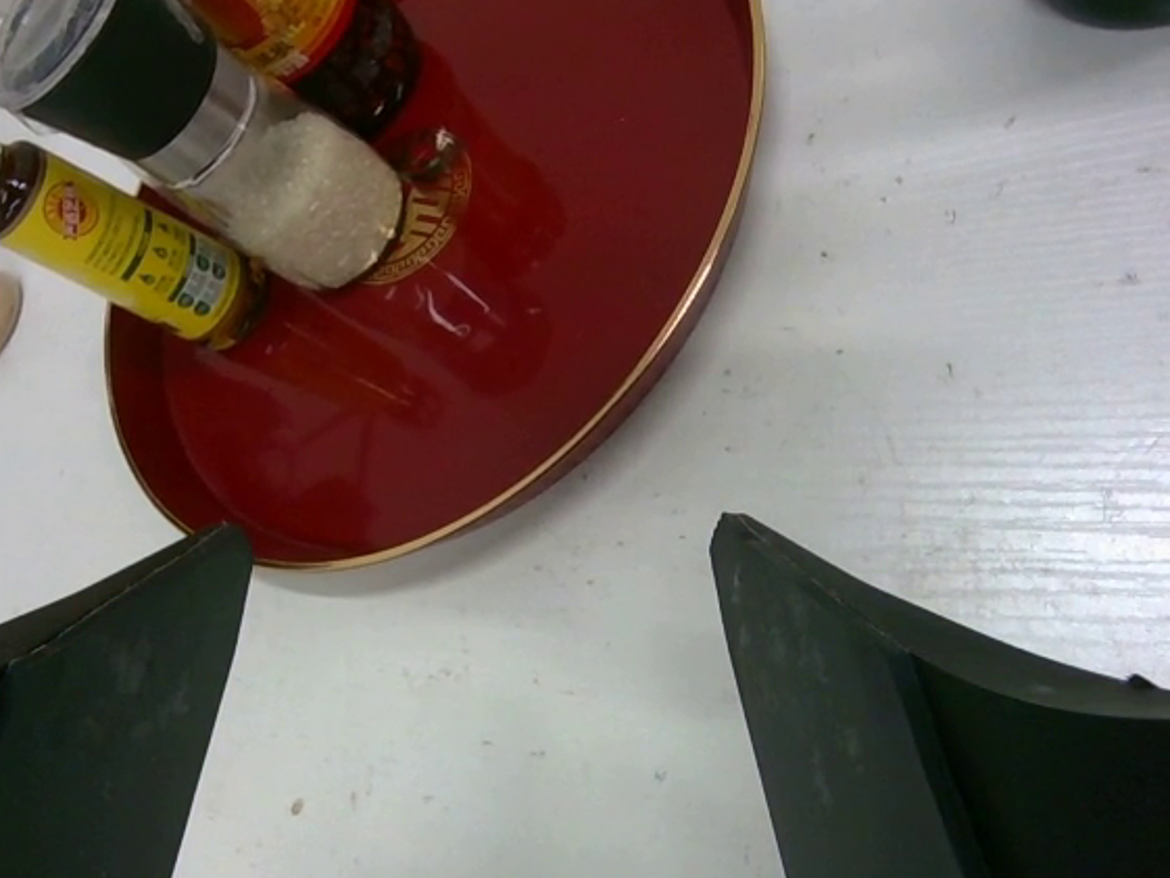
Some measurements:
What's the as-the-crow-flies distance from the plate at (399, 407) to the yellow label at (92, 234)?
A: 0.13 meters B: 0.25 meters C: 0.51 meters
A
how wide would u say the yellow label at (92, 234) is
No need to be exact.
0.04 meters
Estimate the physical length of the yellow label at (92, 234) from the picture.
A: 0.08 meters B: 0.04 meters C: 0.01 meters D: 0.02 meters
A
